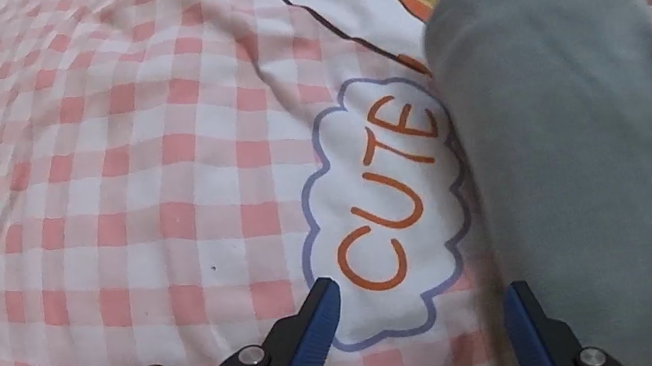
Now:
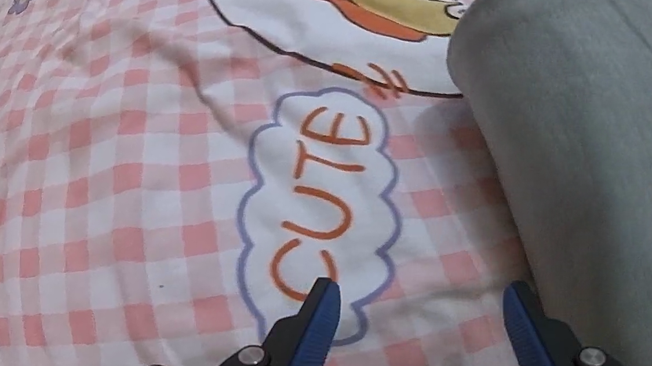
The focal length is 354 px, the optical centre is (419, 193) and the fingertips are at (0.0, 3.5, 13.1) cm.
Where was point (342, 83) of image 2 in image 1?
[407, 74]
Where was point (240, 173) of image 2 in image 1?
[304, 154]
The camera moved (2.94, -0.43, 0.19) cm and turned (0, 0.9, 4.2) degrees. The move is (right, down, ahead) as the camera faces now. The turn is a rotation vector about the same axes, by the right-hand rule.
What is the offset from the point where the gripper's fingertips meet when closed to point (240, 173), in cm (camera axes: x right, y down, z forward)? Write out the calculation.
Match in image 1: (304, 154)
Lens distortion: too large to triangulate
Estimated depth ≈ 15.6 cm
Right of the camera ≈ -8.7 cm
Down from the camera ≈ -1.0 cm
From the fingertips = (right, down, depth) - fingertips = (-8.7, -1.0, 15.6) - (0.0, 3.5, 13.1) = (-8.7, -4.5, 2.5) cm
Would closing now pinch that exact spot? no
